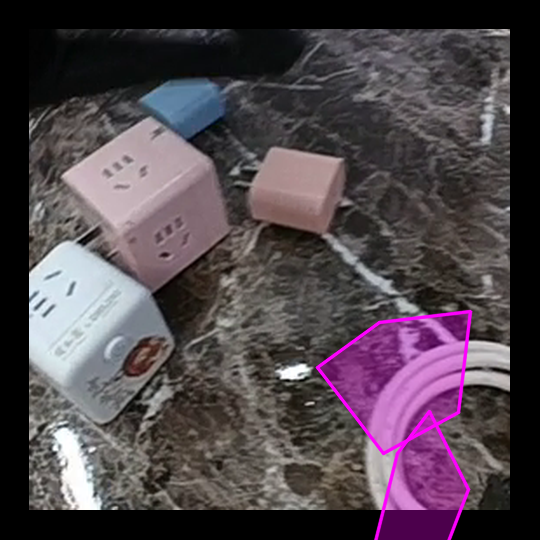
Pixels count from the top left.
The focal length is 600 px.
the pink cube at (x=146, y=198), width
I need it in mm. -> 63 mm.
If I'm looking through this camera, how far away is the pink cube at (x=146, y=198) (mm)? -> 283 mm.
